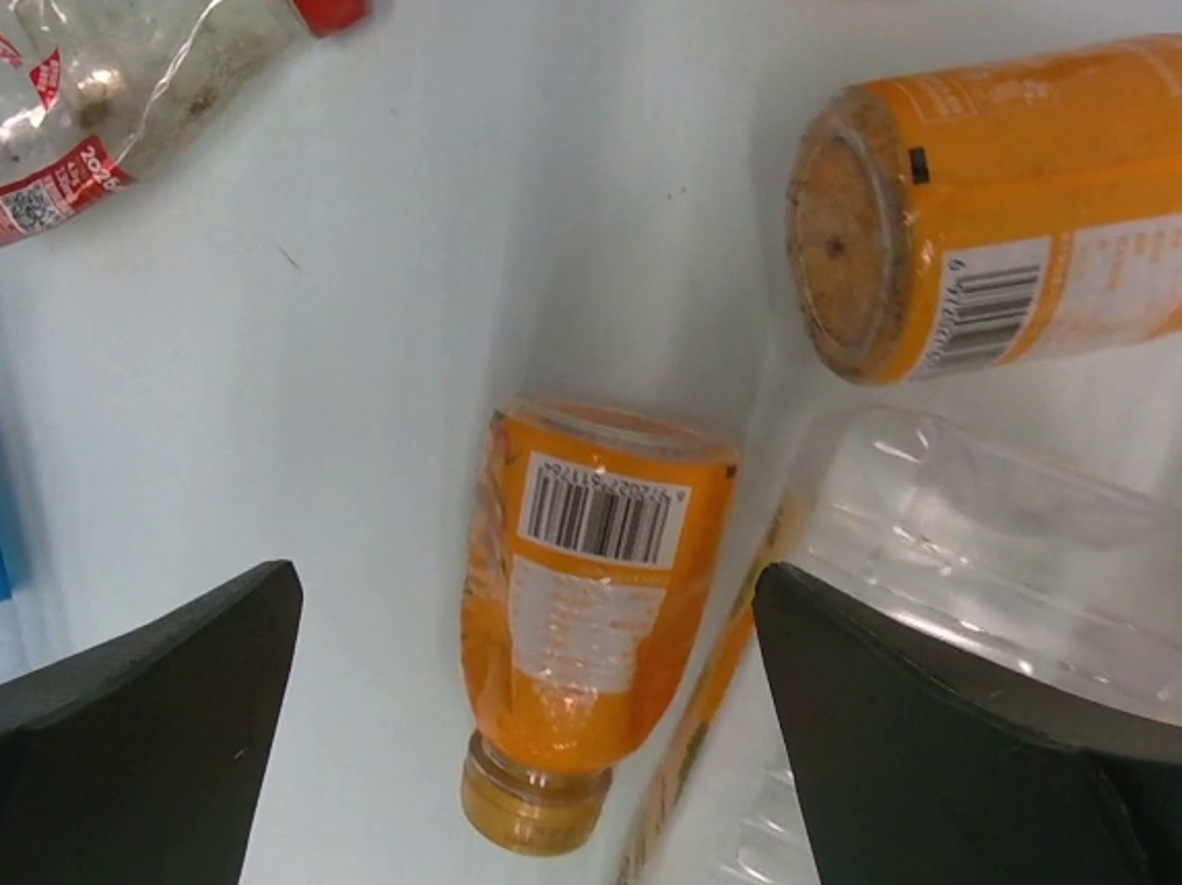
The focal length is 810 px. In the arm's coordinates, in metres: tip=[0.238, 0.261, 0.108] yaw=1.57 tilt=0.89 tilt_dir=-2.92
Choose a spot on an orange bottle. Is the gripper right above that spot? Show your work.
Orange bottle: at (601, 502)
Going straight down, the gripper lands at: (562, 564)
Gap right in the image ≈ 0.008 m
Gap up in the image ≈ 0.013 m
Image right, in the arm's axes = (cos(yaw), sin(yaw)) = (cos(1.57), sin(1.57)) = (0.001, 1.000)
Image up, in the arm's axes = (-sin(yaw), cos(yaw)) = (-1.000, 0.001)
Move = gap right × image right + gap up × image up = 0.008 × (0.001, 1.000) + 0.013 × (-1.000, 0.001) = (-0.013, 0.008) m
Goal = tip + move = (0.238, 0.261) + (-0.013, 0.008) = (0.225, 0.269) m
Length of the move = √((-0.013)² + 0.008²) = 0.015 m
Lined up (within 0.02 m)? 0.015 < 0.02, so yes
